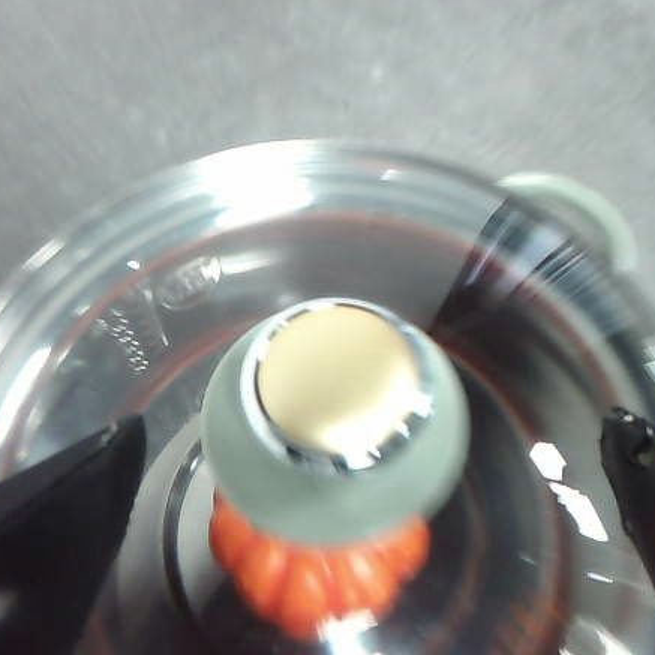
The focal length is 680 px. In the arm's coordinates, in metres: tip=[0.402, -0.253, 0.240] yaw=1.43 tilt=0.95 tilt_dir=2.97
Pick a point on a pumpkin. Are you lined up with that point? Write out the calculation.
Pumpkin: pixel (297, 586)
Where the gripper would land if it went straight down: (369, 509)
Error right in the picture ≈ -0.023 m
Error up in the picture ≈ -0.004 m
Picture right, in the arm's axes = (cos(yaw), sin(yaw)) = (cos(1.43), sin(1.43)) = (0.140, 0.990)
Picture up, in the arm's axes = (-sin(yaw), cos(yaw)) = (-0.990, 0.140)
Move = error right · picture right + error up · picture up = -0.023 · (0.140, 0.990) + (-0.004) · (-0.990, 0.140) = (0.001, -0.023) m
New position = tip + move = (0.402, -0.253) + (0.001, -0.023) = (0.403, -0.276) m
Length of the move = √(0.001² + (-0.023)²) = 0.023 m
Lined up (within 0.02 m)? 0.023 ≥ 0.02, so no
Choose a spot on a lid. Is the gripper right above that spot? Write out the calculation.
Lid: pixel (117, 324)
Where the gripper would land if it went straight down: (369, 509)
Error right in the picture ≈ -0.091 m
Error up in the picture ≈ 0.080 m
Picture right, in the arm's axes = (cos(yaw), sin(yaw)) = (cos(1.43), sin(1.43)) = (0.140, 0.990)
Picture up, in the arm's axes = (-sin(yaw), cos(yaw)) = (-0.990, 0.140)
Move = error right · picture right + error up · picture up = -0.091 · (0.140, 0.990) + 0.080 · (-0.990, 0.140) = (-0.092, -0.079) m
New position = tip + move = (0.402, -0.253) + (-0.092, -0.079) = (0.310, -0.332) m
Length of the move = √((-0.092)² + (-0.079)²) = 0.121 m
Lined up (within 0.02 m)? 0.121 ≥ 0.02, so no
